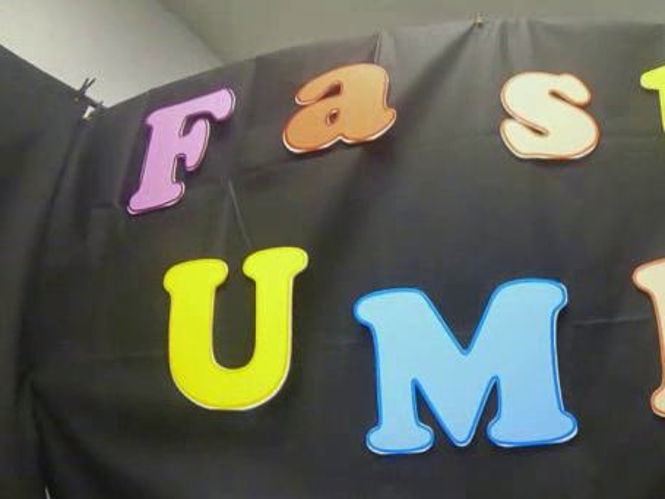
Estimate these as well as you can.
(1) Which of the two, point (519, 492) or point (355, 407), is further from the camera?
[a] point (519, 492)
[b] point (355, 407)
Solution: b
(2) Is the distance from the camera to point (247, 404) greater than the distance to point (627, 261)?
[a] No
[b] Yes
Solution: b
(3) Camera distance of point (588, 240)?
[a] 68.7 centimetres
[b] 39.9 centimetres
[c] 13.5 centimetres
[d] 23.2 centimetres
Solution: a
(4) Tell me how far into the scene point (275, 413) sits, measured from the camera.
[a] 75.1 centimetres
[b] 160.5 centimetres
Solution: a
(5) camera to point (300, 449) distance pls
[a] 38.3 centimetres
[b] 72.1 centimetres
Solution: b
